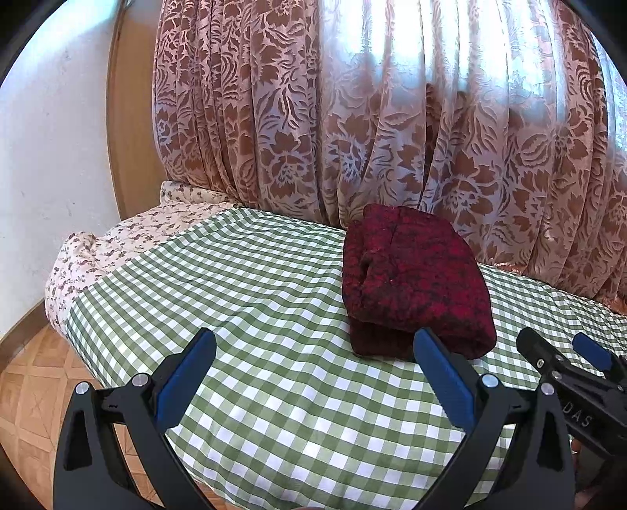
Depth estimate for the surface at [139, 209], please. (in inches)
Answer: 47.6 inches
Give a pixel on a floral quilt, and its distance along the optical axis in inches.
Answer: [118, 243], 19.9 inches
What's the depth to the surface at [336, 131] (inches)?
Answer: 17.3 inches
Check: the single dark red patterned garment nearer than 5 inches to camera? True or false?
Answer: false
